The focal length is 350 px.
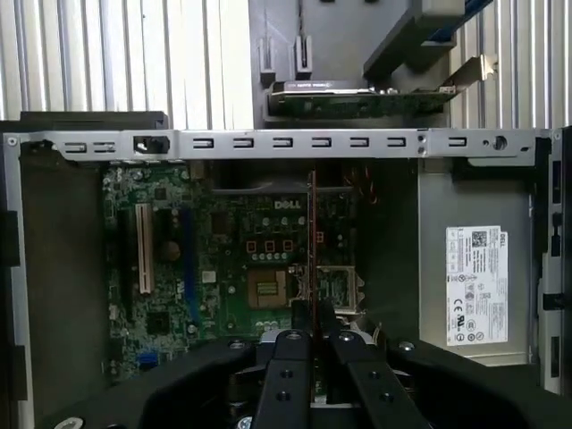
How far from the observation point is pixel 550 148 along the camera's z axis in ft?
0.719

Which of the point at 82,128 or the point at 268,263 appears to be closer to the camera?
the point at 82,128

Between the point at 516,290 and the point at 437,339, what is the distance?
62 millimetres

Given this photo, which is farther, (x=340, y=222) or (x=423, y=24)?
(x=340, y=222)

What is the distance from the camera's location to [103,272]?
34.4 cm

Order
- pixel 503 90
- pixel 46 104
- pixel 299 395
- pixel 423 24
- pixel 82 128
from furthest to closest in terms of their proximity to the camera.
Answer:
pixel 503 90 > pixel 46 104 > pixel 423 24 > pixel 82 128 > pixel 299 395

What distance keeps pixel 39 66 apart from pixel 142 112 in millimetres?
210

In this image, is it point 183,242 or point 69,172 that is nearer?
point 69,172

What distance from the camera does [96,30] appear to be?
1.153 feet

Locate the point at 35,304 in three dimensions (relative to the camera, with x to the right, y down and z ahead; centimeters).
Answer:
(-17.5, 6.0, 24.3)

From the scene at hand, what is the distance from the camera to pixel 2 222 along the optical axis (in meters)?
0.191

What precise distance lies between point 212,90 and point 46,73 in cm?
16.5

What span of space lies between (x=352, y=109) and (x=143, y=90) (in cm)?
21.1

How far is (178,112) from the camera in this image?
1.183 ft

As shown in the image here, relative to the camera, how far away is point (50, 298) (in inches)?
10.24

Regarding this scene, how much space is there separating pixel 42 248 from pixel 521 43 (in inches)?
19.48

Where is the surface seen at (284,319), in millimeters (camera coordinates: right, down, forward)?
(-2, 104, 364)

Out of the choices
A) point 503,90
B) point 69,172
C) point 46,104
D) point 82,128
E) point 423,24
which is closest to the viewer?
point 82,128

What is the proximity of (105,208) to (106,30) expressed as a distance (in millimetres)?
180

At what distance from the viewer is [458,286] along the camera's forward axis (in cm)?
22.8

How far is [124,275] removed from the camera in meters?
0.345

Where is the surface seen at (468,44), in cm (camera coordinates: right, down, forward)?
(19.4, -18.6, 37.3)

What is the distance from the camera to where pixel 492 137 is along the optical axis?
0.210 metres
